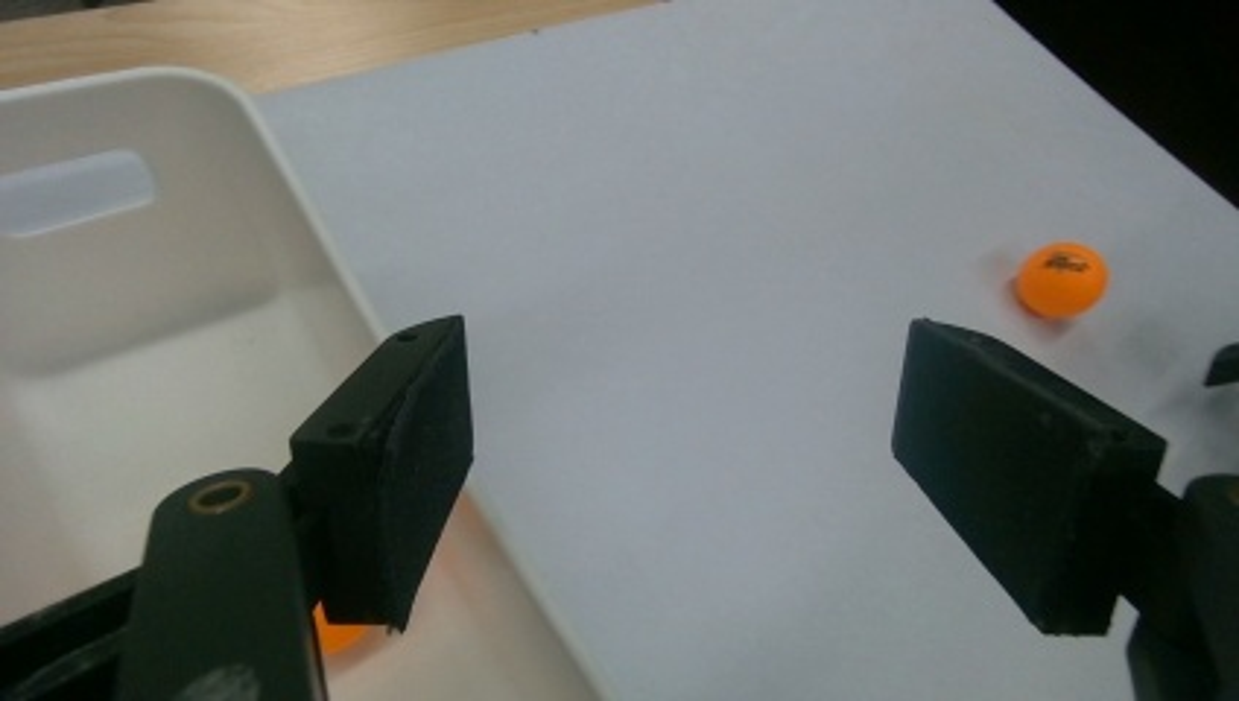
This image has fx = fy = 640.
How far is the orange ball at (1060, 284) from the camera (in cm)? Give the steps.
Physical span: about 3.8 cm
Edges: (1060, 243), (1060, 316)
Span in pixels = 316 - 243 = 73 px
Depth = focal length * physical span / span in pixels = 640 * 3.8 / 73 = 33.3 cm
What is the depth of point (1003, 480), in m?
0.079
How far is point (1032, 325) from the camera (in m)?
0.348
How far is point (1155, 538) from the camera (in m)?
0.066
